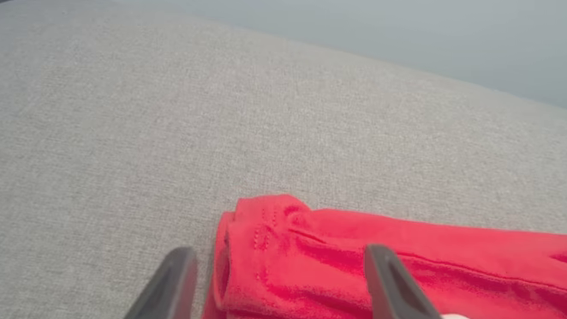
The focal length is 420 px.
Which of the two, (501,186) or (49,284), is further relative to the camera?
(501,186)

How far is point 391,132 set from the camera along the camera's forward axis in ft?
1.005

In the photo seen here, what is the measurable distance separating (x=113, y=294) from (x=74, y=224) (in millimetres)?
43

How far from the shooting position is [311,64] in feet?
1.271

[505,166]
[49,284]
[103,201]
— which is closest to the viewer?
[49,284]

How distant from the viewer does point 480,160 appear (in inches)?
11.85

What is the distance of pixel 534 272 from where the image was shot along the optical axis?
180 millimetres

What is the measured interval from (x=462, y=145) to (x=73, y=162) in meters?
0.258

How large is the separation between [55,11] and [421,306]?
41.9 centimetres

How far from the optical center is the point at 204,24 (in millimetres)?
426

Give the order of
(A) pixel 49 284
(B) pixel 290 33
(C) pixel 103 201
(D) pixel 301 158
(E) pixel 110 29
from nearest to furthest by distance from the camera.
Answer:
1. (A) pixel 49 284
2. (C) pixel 103 201
3. (D) pixel 301 158
4. (E) pixel 110 29
5. (B) pixel 290 33

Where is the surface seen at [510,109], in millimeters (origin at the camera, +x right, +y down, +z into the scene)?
(216, -47, 406)

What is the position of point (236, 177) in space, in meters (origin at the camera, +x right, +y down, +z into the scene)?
(-0.026, 0.010, 0.235)

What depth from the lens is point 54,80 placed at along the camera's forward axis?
28.5 centimetres

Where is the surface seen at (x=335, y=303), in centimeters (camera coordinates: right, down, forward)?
(2.0, 5.4, 15.3)

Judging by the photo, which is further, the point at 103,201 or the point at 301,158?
the point at 301,158

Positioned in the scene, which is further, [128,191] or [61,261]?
[128,191]

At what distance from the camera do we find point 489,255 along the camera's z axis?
0.188 metres

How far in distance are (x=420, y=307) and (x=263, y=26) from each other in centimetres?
74.2

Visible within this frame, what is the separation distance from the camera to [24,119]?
24.4 cm

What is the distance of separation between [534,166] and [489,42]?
0.507 meters

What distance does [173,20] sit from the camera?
423 millimetres

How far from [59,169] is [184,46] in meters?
0.181
